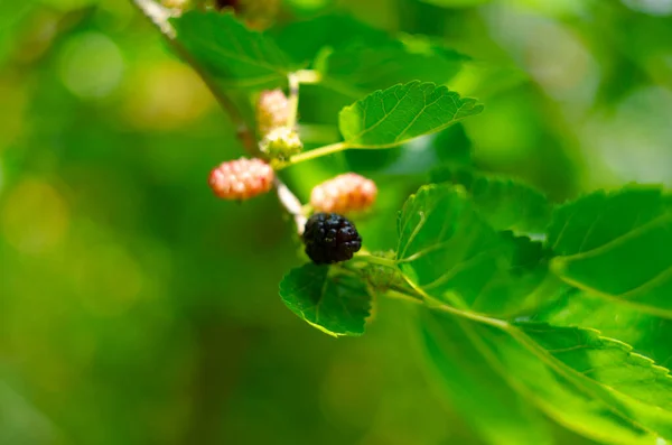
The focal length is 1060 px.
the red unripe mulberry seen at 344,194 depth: 22.6 cm
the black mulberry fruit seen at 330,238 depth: 20.4 cm
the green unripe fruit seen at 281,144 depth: 22.3 cm
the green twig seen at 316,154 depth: 22.5 cm
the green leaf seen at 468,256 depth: 20.8 cm
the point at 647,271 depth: 20.7 cm
